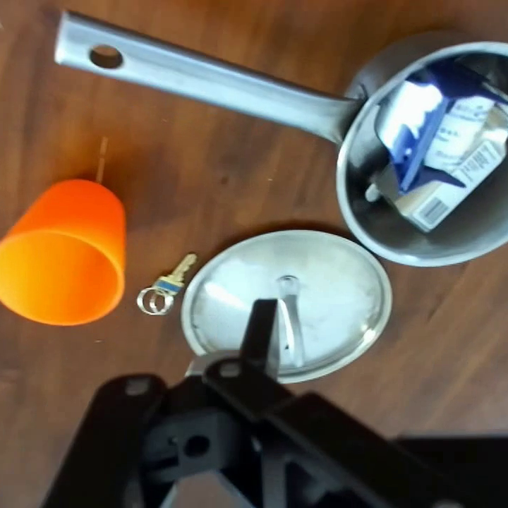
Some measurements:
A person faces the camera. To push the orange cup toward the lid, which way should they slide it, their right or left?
left
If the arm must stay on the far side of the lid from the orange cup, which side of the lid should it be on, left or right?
right
